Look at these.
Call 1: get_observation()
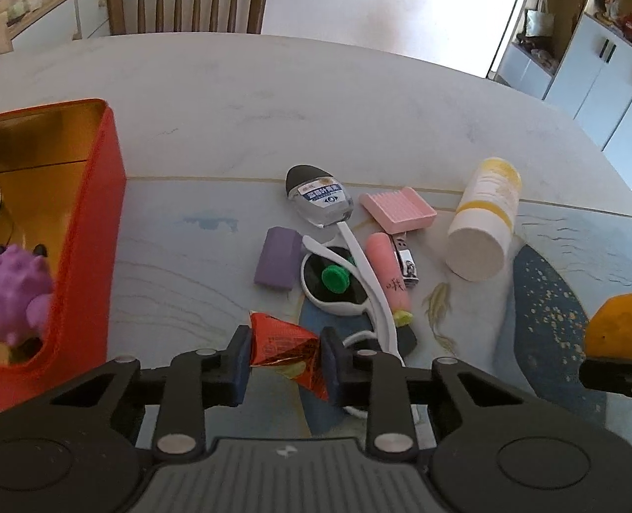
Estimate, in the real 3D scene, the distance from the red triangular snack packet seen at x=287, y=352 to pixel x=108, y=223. roughly 133 mm
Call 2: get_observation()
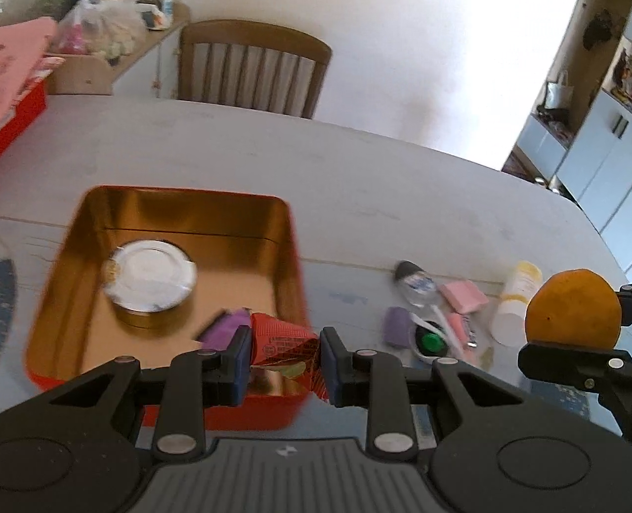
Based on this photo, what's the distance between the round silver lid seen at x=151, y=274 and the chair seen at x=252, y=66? Around 962 mm, point to point.
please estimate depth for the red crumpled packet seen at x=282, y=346 That's 141 mm.
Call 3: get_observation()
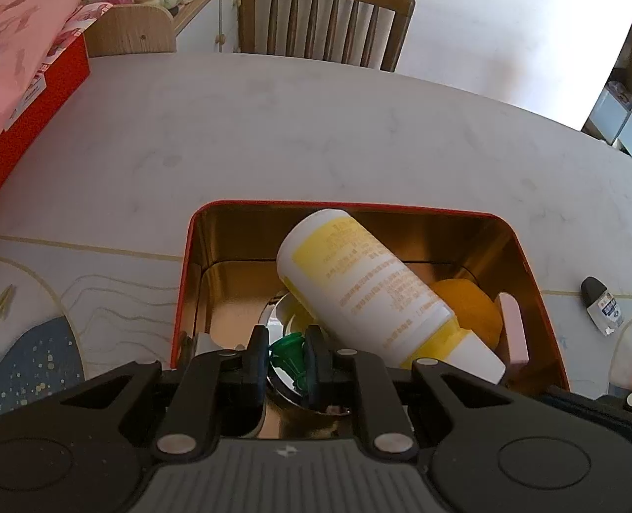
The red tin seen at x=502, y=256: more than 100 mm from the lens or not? Yes.
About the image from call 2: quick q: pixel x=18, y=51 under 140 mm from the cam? No.
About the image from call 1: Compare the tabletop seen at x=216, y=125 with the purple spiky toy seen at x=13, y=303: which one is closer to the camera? The purple spiky toy is nearer the lens.
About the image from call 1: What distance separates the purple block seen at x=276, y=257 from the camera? About 208 mm from the camera.
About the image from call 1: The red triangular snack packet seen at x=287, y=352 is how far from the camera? I'd say 137 mm.
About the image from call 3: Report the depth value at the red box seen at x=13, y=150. Estimated at 245 mm.
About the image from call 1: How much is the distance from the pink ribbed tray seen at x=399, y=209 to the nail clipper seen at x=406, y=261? About 43 mm, straight-line.
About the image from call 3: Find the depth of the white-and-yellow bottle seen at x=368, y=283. I'd estimate 142 mm.
